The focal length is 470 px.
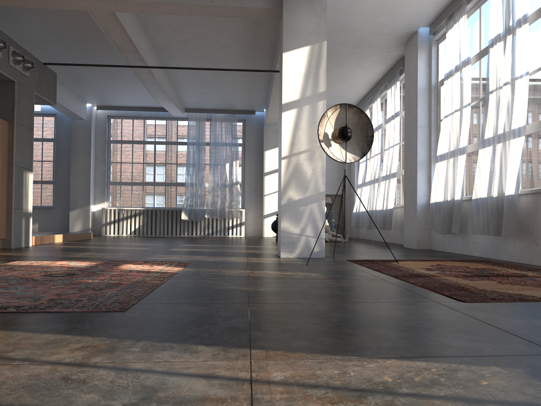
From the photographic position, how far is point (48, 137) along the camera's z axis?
14393 mm

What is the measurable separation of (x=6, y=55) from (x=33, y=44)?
239cm

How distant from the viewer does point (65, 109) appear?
41.5 ft

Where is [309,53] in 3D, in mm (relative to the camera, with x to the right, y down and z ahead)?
(255, -2118, 6194)

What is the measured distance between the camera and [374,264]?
5152 millimetres

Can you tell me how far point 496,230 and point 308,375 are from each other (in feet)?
16.4

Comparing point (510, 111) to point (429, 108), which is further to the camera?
point (429, 108)

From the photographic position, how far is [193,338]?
185cm

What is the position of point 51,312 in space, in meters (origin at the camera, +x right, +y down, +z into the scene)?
(-1.20, 0.50, 2.35)

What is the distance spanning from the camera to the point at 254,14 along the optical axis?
6515 mm

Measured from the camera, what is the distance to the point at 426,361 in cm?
156

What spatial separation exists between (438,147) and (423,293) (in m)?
5.26

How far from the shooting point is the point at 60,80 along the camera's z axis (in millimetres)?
11748

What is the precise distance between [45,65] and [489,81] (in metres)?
7.68

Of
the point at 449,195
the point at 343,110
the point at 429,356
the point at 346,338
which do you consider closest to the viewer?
the point at 429,356

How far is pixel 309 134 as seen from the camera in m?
6.17

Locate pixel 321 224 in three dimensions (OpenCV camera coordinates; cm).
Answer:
(41, 15, 617)

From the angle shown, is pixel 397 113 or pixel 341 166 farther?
pixel 341 166

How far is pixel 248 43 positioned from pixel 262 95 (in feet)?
12.3

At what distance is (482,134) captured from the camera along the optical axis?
6.37 m

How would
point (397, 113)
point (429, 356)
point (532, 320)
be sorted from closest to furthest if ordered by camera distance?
1. point (429, 356)
2. point (532, 320)
3. point (397, 113)

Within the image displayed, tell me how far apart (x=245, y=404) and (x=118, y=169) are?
1451 centimetres

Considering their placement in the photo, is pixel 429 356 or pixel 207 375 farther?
pixel 429 356
